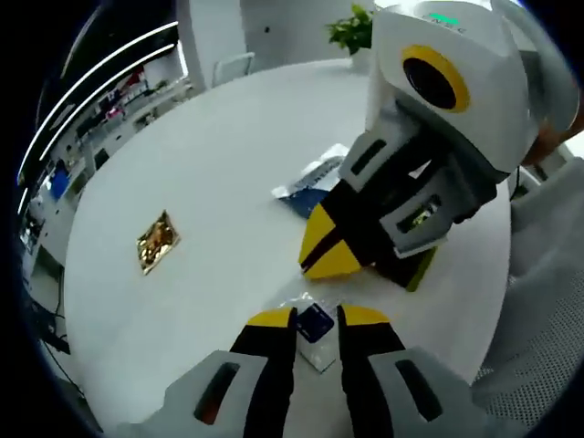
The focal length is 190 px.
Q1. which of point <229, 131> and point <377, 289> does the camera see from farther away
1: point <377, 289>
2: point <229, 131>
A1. 2: point <229, 131>

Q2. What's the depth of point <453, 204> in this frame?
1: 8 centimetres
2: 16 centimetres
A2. 1: 8 centimetres

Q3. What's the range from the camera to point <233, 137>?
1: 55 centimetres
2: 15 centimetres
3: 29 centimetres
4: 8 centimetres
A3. 3: 29 centimetres

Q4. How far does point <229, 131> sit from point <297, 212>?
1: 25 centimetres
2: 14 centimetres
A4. 1: 25 centimetres

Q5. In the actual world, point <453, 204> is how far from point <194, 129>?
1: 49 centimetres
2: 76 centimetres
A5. 1: 49 centimetres

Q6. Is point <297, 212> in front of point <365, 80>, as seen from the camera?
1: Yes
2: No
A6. 1: Yes

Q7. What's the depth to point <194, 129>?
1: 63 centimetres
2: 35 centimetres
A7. 2: 35 centimetres

